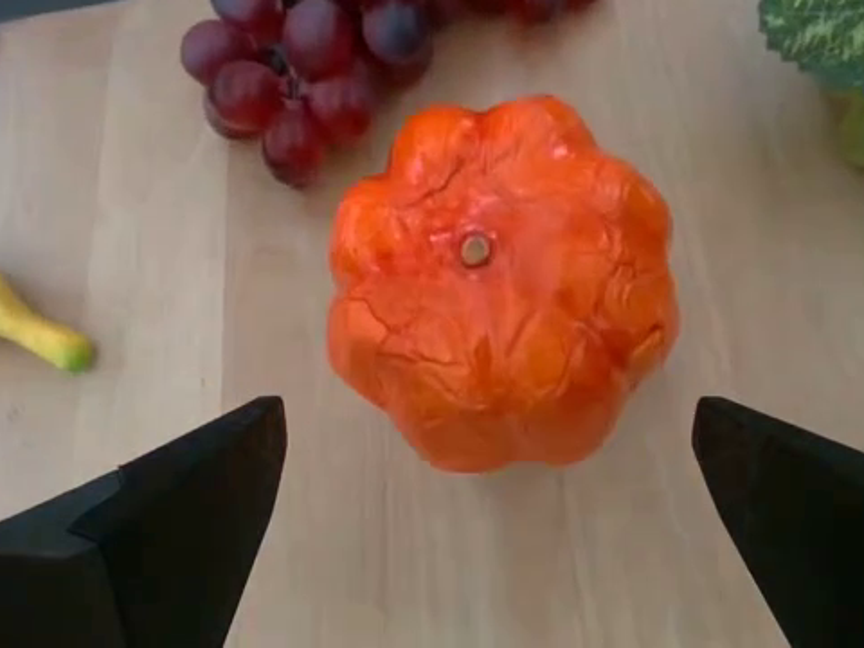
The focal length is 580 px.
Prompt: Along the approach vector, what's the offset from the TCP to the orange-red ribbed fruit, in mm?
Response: Approximately 6 mm.

